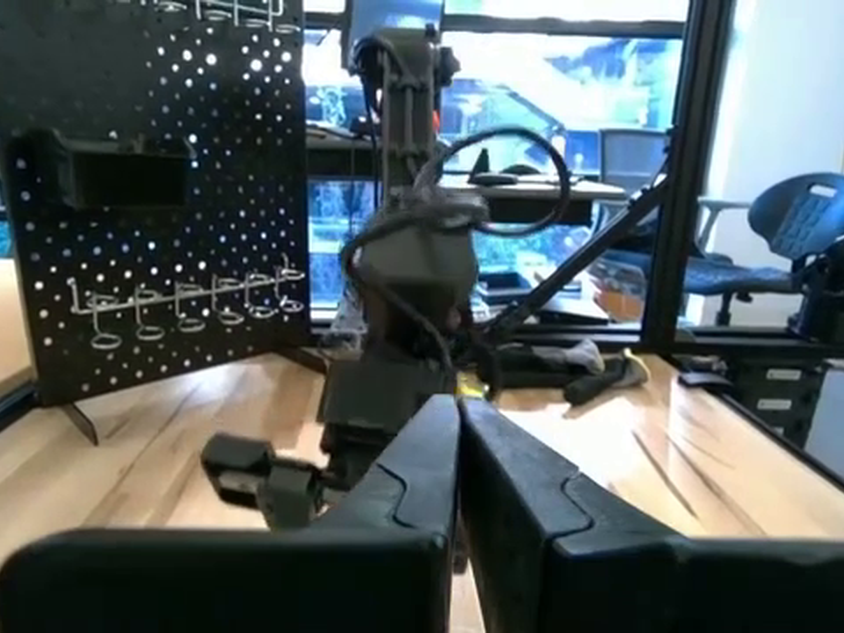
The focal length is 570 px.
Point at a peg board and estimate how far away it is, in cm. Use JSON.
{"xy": [111, 71], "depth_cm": 49.0}
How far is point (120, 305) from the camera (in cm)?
53.1
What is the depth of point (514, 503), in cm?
6.7
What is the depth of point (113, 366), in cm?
53.8
